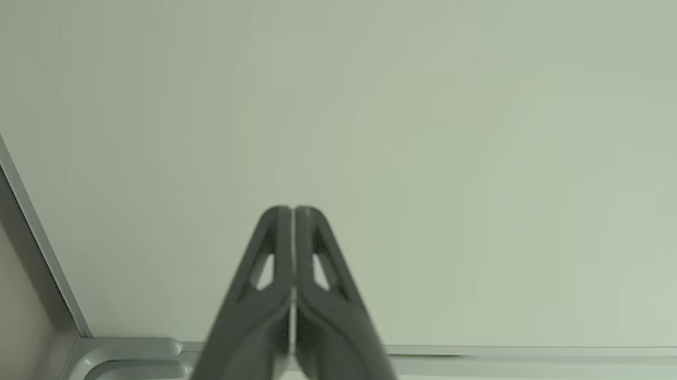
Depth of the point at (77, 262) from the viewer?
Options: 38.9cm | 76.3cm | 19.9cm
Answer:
76.3cm
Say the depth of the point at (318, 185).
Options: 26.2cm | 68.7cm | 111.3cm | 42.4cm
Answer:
68.7cm
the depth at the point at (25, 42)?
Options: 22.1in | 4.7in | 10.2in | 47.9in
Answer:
22.1in
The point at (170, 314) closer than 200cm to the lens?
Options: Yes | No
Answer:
Yes
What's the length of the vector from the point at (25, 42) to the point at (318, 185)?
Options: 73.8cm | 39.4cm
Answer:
39.4cm
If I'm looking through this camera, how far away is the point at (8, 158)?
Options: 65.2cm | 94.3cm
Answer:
65.2cm
